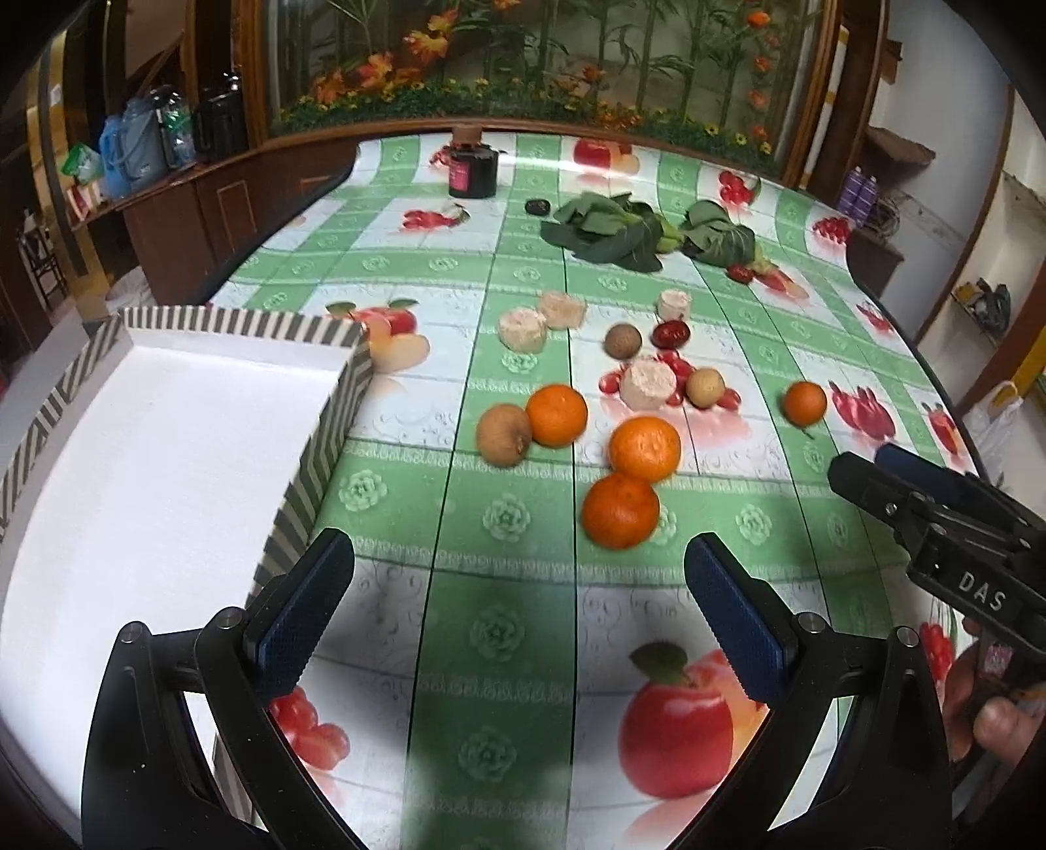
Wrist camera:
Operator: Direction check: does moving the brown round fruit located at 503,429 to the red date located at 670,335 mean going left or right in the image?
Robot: right
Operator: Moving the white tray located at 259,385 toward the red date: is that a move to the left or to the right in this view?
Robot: right
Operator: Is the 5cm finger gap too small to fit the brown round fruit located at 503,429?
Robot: no
